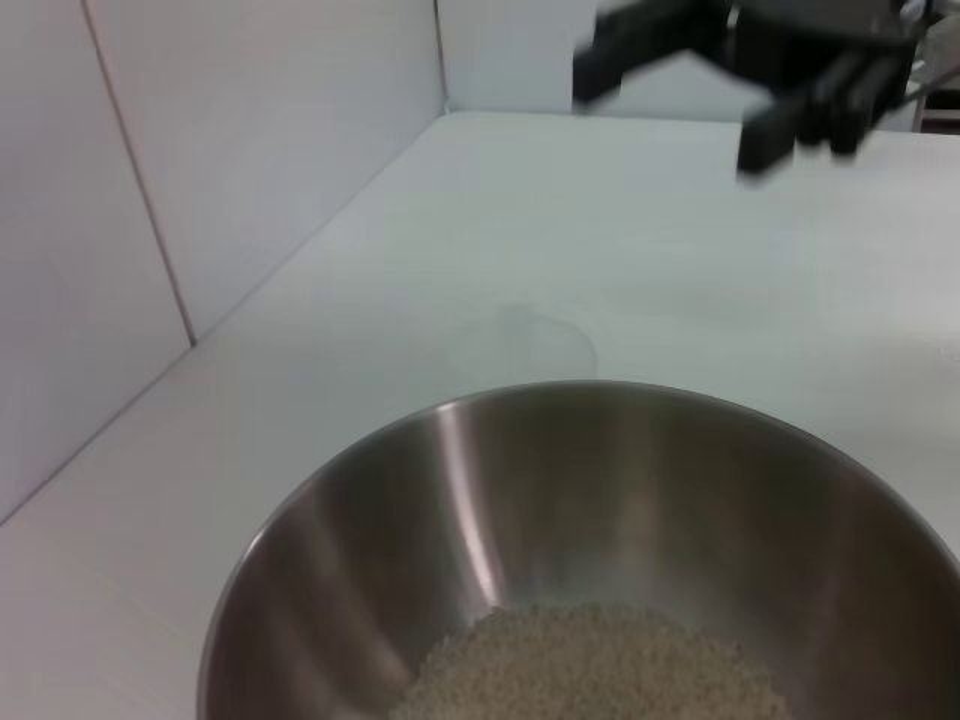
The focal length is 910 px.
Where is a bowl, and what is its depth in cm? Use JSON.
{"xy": [600, 555], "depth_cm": 36.4}
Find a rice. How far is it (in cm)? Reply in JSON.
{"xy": [600, 669], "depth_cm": 34.5}
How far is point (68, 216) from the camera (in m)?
0.457
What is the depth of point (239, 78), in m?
0.560
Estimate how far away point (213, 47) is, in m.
0.535
